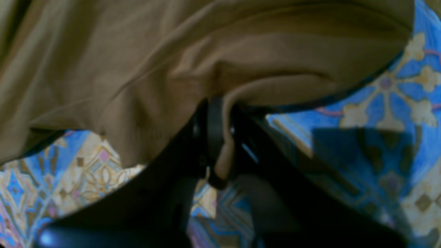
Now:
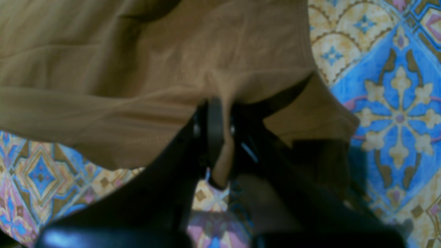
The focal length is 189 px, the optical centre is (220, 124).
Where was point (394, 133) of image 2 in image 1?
[379, 103]
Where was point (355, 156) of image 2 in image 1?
[332, 137]
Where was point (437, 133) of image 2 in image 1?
[439, 97]
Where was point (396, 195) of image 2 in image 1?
[392, 184]
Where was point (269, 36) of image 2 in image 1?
out of view
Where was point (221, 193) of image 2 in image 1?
hidden
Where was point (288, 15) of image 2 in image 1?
out of view
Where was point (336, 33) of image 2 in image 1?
out of view
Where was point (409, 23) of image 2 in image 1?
out of view
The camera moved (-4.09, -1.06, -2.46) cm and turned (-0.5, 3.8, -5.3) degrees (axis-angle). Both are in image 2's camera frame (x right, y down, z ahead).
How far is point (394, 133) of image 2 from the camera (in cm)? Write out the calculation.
Match in image 1: (379, 103)
Lens distortion: small
Corrected for the turn = (379, 103) rotated by (0.5, -3.8, 5.3) degrees = (360, 116)
Parallax in x = 360 - 394 = -34 px
Pixels from centre = 360 - 220 = 140 px
Depth = (focal length * move right - pixels from centre * move ahead) / parallax = (189 * (-4.09) - 140 * (-2.46)) / (-34) = (-773.01 - (-344.4)) / (-34) = -428.61 / (-34) = 12.6 cm
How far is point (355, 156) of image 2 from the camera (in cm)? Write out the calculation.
Match in image 1: (332, 137)
Lens distortion: small
Corrected for the turn = (332, 137) rotated by (0.5, -3.8, 5.3) degrees = (314, 144)
Parallax in x = 314 - 355 = -41 px
Pixels from centre = 314 - 220 = 94 px
Depth = (focal length * move right - pixels from centre * move ahead) / parallax = (189 * (-4.09) - 94 * (-2.46)) / (-41) = (-773.01 - (-231.24)) / (-41) = -541.77 / (-41) = 13.2 cm
